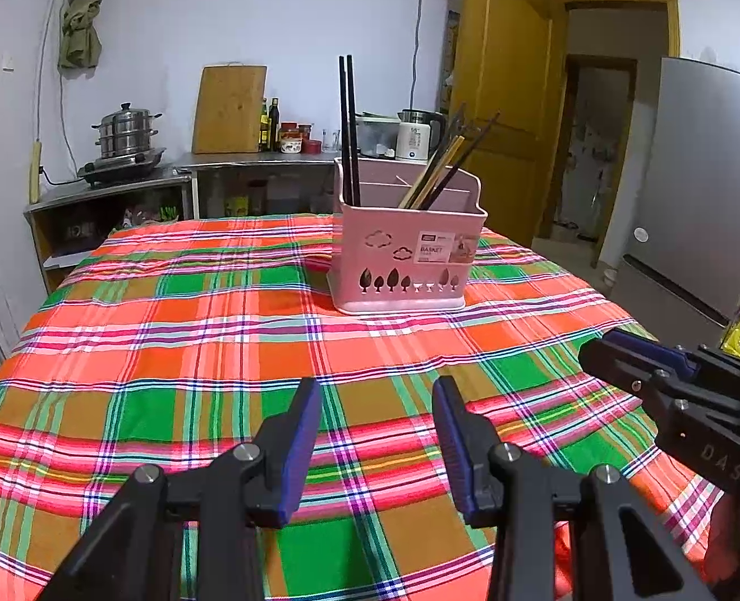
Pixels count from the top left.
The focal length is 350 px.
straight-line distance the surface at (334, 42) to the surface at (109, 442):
182.2 centimetres
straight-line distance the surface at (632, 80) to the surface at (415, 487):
332.1 centimetres
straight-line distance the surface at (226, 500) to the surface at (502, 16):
201.2 centimetres
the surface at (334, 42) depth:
135.9 centimetres
